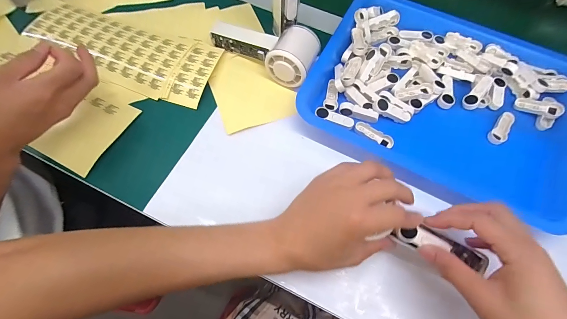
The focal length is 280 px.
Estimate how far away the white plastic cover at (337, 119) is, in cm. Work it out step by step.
Edges: (315, 110), (353, 125)
Actual size ≈ 5.2 cm
Size in the image = √((353 − 315)² + (125 − 110)²) = 41 px
Distance = focal length × actual size ÷ size in the image = 280 × 5.2 ÷ 41 = 35.5 cm
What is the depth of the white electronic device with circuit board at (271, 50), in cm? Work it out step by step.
Edges: (214, 24), (306, 76)
Actual size ≈ 14.0 cm
Size in the image = √((306 − 214)² + (76 − 24)²) = 106 px
Distance = focal length × actual size ÷ size in the image = 280 × 14.0 ÷ 106 = 37.0 cm
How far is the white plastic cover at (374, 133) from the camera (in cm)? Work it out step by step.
Edges: (355, 124), (393, 145)
Actual size ≈ 5.5 cm
Size in the image = √((393 − 355)² + (145 − 124)²) = 43 px
Distance = focal length × actual size ÷ size in the image = 280 × 5.5 ÷ 43 = 35.8 cm
